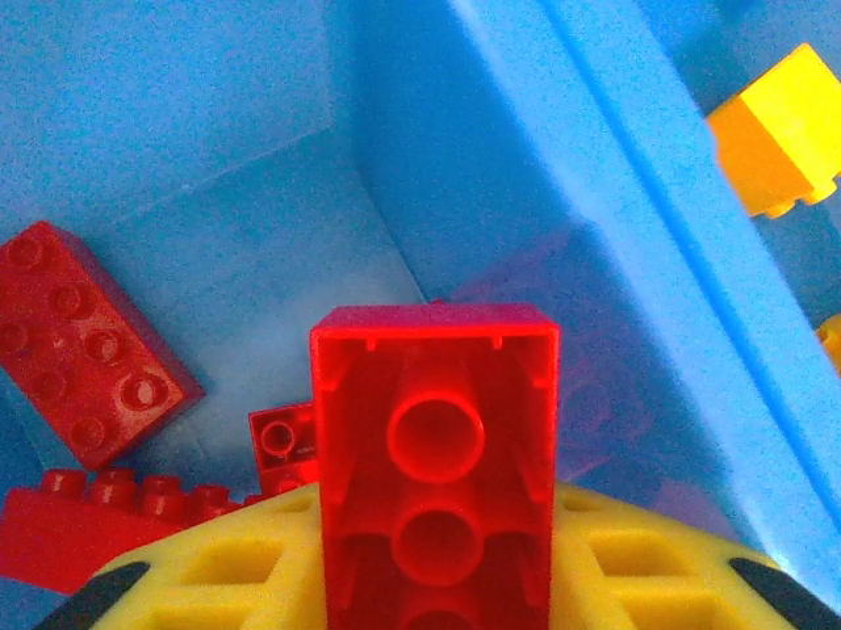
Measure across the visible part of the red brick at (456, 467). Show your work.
True size ~ 3.0 cm
Endpoints: (319, 467), (552, 467)
Size in pixels = 552 - 319 = 233 px
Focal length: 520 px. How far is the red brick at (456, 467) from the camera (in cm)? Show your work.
Distance from the camera = focal length * true size / size in pixels = 520 * 3.0 / 233 = 6.7 cm
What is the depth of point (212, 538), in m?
0.070
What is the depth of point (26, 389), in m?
0.143
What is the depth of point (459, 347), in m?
0.071
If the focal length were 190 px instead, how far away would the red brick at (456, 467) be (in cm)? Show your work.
Distance from the camera = focal length * true size / size in pixels = 190 * 3.0 / 233 = 2.4 cm
